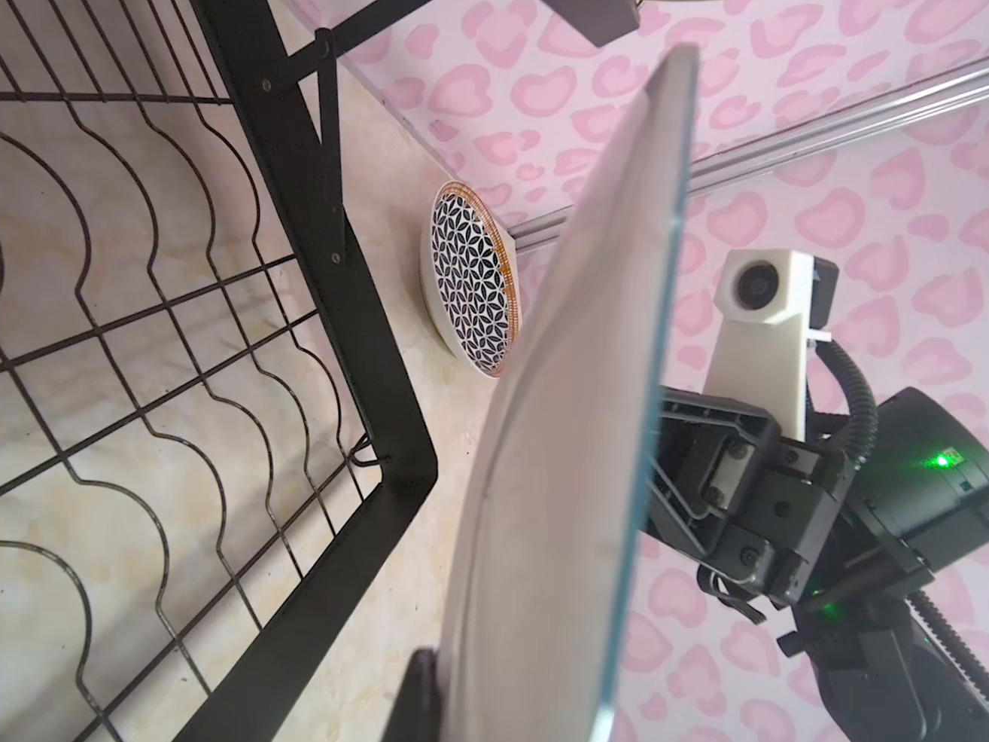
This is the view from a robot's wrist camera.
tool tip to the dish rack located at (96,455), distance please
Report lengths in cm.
19.9 centimeters
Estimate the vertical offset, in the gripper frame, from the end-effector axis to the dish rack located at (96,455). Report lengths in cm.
down 3.3 centimeters
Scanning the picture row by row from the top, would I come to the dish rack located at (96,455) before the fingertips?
yes
